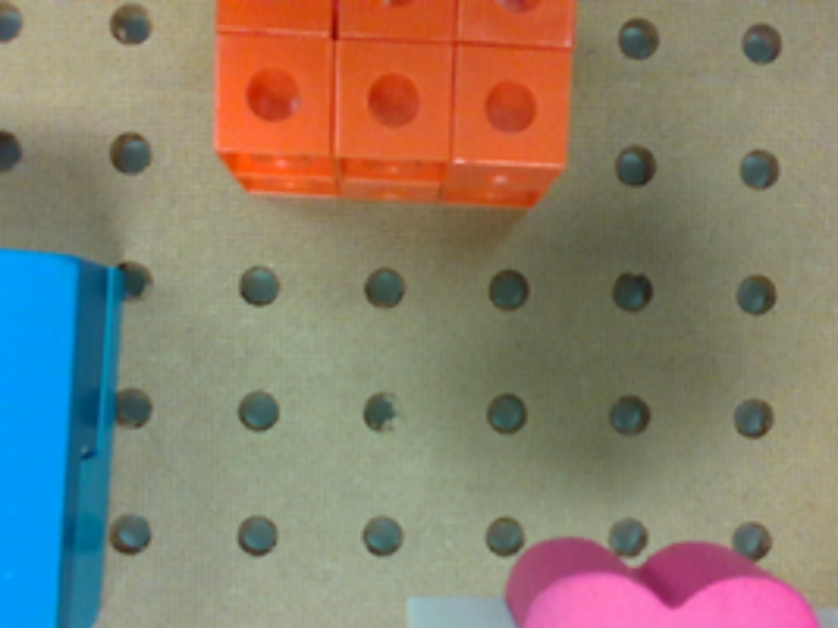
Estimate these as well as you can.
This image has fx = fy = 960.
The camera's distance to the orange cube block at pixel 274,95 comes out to six inches.
